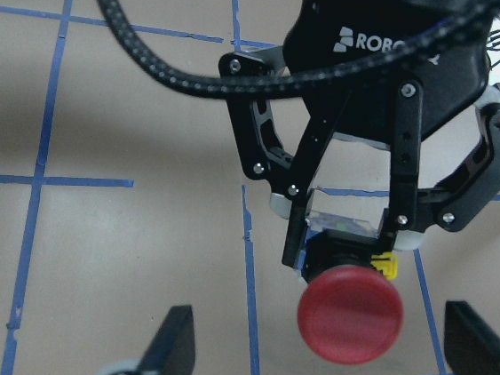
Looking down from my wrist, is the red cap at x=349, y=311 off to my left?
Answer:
no
